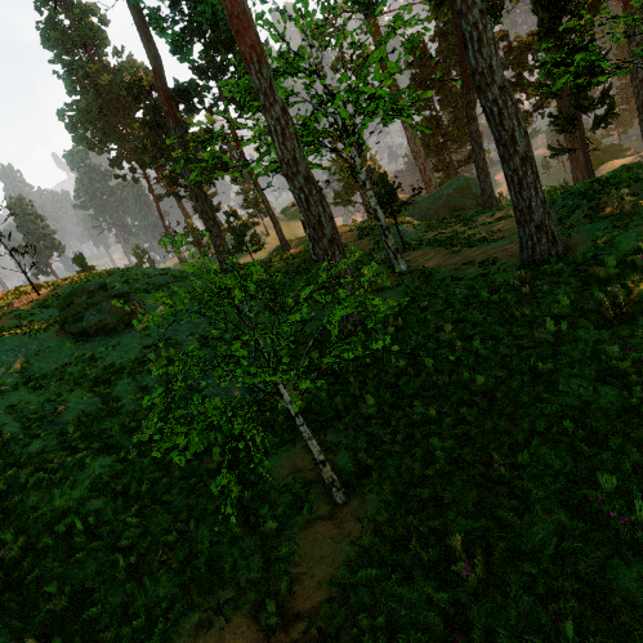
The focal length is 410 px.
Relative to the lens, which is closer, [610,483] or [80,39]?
[610,483]

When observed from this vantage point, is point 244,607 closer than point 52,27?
Yes

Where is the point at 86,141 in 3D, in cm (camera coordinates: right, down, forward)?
(-3271, -2517, 5346)

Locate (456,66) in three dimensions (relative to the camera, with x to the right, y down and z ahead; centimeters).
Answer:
(1484, -2836, 4501)

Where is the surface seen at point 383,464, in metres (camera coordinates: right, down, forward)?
(1.18, 2.77, 8.43)

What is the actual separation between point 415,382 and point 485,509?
13.3 ft

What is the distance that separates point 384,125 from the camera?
16.4m

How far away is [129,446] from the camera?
413 inches

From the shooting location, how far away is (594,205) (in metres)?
16.3

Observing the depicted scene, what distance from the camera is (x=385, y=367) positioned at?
11.3 m

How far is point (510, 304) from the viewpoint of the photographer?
12.1m

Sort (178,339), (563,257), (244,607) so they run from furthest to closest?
1. (178,339)
2. (563,257)
3. (244,607)

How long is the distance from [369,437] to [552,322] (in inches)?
194

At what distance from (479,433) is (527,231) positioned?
805 centimetres

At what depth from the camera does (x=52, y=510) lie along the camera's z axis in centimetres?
838

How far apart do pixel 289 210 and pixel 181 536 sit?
225 ft

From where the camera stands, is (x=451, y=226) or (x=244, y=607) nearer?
(x=244, y=607)

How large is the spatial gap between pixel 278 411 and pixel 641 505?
7.68 meters

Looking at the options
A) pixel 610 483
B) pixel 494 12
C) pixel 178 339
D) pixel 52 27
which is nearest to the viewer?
pixel 610 483

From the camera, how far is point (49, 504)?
334 inches

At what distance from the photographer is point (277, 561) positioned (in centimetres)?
720

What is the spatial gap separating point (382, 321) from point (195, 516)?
28.5 ft

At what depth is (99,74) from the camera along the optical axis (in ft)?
164
